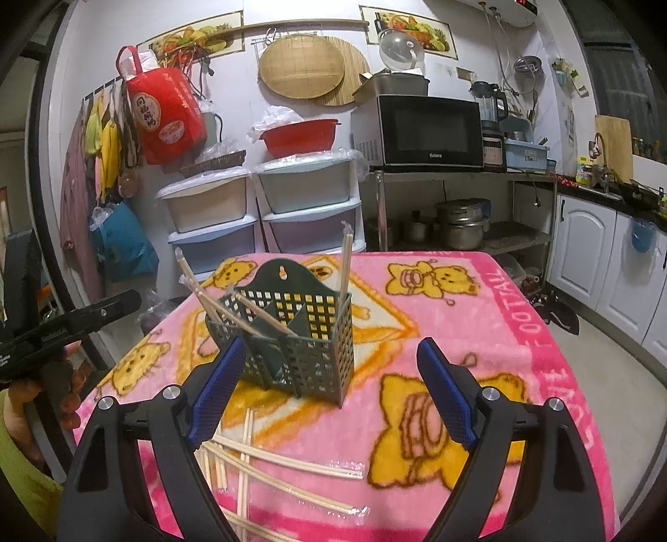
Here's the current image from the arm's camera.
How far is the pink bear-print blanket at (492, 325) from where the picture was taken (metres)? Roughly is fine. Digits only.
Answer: 0.37
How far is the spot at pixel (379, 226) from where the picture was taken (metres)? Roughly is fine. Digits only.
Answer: 0.85
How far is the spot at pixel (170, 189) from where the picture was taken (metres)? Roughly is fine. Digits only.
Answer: 0.70
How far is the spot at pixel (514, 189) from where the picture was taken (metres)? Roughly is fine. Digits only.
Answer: 1.32
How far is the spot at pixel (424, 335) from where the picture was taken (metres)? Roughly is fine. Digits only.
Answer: 0.38
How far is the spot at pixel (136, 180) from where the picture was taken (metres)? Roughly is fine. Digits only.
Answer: 0.84
